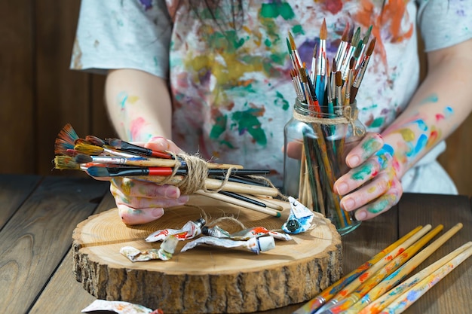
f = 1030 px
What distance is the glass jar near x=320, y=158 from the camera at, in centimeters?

That's 119.5 cm.

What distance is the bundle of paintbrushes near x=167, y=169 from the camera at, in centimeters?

That's 110.5 cm.

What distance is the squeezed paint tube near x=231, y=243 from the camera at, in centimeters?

That's 108.4 cm.

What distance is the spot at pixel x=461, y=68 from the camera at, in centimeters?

That's 143.2 cm.

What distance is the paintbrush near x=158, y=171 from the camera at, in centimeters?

That's 110.0 cm.

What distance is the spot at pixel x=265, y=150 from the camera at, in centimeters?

That's 145.0 cm.

